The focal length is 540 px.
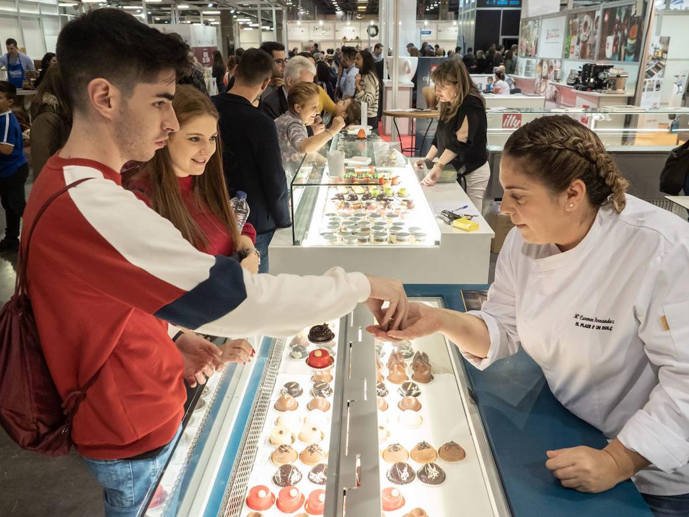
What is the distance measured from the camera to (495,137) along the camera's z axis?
6.96 metres

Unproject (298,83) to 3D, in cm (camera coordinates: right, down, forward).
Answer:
(-35, -133, 413)

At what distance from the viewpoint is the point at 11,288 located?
5.13m

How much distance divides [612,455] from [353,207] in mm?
3183

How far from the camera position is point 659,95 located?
8684mm

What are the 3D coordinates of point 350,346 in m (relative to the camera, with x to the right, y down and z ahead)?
(0.02, 0.28, 1.72)

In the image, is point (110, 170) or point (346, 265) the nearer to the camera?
point (110, 170)

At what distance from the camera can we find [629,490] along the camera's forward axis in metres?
1.22

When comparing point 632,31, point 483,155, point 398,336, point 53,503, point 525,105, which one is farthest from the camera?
point 525,105

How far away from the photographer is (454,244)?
12.4 feet

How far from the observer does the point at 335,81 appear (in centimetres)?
1289

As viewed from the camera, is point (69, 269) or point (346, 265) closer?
point (69, 269)

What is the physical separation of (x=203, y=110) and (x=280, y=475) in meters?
1.39

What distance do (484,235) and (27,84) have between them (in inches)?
448

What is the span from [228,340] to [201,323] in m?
0.75

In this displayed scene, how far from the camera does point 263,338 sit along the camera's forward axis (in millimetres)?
1745

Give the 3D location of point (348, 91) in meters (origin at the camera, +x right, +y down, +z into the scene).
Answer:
(0.07, -3.15, 10.23)

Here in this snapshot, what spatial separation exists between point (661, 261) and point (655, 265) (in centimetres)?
2

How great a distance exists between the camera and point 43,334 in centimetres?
118

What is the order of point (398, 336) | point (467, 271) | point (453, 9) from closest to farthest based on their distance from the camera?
point (398, 336), point (467, 271), point (453, 9)

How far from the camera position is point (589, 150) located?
4.43ft

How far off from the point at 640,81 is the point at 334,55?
1555cm

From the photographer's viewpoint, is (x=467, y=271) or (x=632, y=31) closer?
(x=467, y=271)
